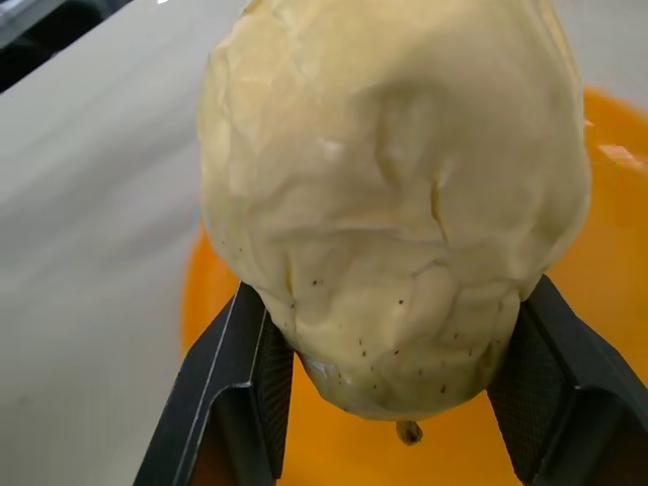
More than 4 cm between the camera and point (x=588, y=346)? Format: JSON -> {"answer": true}
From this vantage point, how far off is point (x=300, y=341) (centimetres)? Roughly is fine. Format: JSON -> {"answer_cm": 7}
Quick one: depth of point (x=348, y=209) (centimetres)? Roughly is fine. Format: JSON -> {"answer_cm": 5}
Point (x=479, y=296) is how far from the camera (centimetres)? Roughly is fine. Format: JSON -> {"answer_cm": 6}
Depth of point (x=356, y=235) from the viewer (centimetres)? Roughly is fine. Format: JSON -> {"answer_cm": 6}
